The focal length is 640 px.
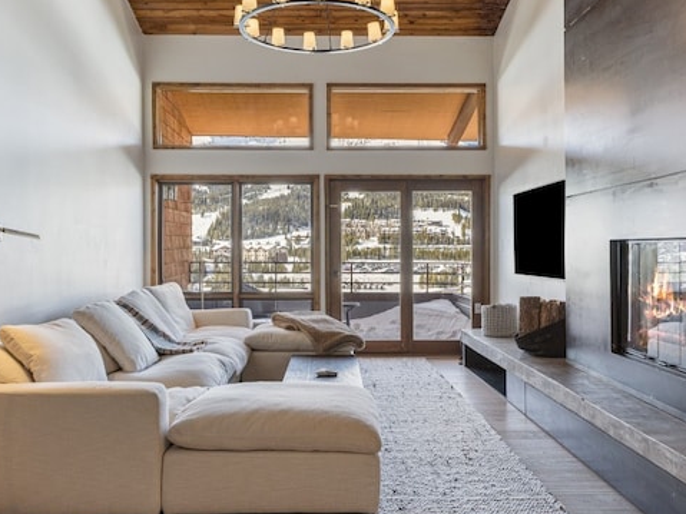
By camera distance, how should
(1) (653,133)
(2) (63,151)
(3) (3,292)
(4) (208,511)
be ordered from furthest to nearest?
(2) (63,151)
(3) (3,292)
(1) (653,133)
(4) (208,511)

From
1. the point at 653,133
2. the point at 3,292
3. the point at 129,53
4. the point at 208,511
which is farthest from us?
the point at 129,53

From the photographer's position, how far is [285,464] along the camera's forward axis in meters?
2.68

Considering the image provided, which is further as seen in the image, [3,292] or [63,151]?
[63,151]

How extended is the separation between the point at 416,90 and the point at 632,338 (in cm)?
438

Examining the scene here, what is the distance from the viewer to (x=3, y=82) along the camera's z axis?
385 cm

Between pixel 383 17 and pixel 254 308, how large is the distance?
3.83m

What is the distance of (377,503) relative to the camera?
2715 millimetres

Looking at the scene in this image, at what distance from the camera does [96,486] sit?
8.75 ft

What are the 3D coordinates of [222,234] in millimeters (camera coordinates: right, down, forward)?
(-1384, -264, 7285)

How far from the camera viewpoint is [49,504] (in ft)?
8.78

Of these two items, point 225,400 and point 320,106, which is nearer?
point 225,400

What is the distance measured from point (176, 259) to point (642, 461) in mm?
5514

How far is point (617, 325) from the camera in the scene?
147 inches

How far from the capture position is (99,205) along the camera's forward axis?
5.62 meters

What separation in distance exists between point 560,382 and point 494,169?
3.89m

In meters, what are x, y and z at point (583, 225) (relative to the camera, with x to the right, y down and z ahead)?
(1.52, -0.20, 4.08)

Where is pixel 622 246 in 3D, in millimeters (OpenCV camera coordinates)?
(1595, -58, 3693)

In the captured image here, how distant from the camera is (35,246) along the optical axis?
13.9ft

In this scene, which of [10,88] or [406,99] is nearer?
[10,88]

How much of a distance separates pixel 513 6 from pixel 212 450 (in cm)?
558

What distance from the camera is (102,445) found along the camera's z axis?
265 cm

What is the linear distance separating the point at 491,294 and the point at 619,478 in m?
4.26
